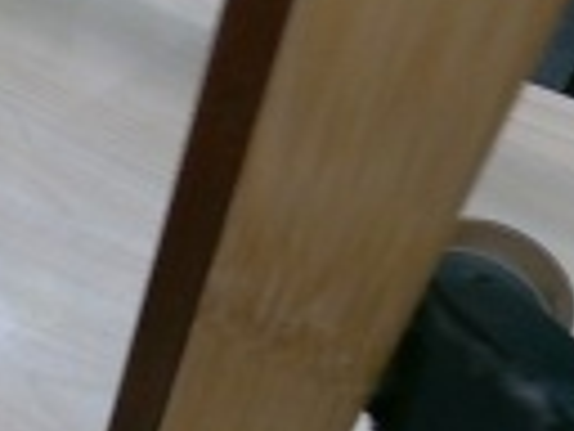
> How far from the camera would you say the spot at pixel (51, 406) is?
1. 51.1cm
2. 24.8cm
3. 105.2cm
2
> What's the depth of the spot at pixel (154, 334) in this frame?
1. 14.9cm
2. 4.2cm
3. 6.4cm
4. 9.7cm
4
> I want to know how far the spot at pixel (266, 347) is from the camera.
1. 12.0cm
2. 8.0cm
2
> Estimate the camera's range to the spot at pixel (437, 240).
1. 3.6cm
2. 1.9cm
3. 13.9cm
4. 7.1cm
4
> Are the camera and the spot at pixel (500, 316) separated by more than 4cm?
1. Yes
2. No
1
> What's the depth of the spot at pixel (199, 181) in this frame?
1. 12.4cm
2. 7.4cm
2
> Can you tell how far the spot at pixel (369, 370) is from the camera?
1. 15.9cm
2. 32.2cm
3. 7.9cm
3
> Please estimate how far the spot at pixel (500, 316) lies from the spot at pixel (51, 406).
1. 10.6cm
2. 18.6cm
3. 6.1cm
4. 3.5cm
2
